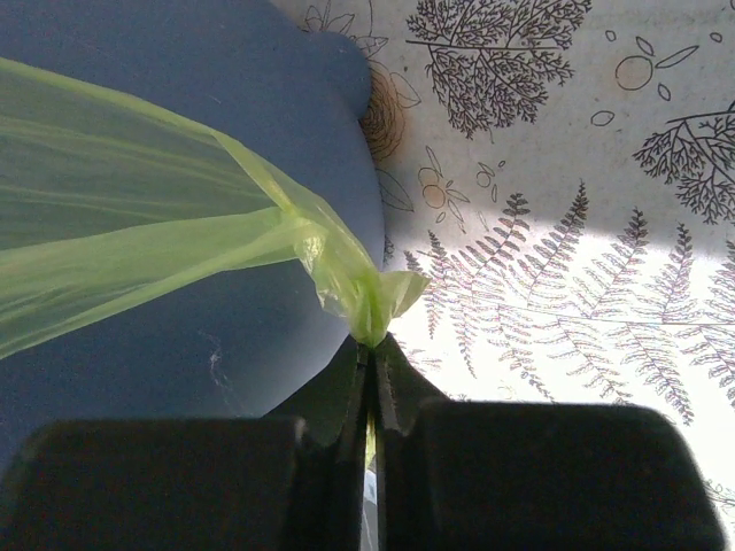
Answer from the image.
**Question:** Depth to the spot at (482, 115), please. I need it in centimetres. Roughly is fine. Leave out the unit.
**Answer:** 15

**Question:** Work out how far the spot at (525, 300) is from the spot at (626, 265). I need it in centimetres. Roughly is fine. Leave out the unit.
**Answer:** 4

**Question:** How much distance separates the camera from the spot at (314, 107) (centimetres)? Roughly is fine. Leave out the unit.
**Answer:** 15

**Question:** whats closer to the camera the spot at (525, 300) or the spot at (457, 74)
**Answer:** spot at (457, 74)

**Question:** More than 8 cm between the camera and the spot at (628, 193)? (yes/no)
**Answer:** yes

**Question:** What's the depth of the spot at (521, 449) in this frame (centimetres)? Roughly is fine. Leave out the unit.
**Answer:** 3

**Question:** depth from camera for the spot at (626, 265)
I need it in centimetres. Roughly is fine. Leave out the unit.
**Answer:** 15

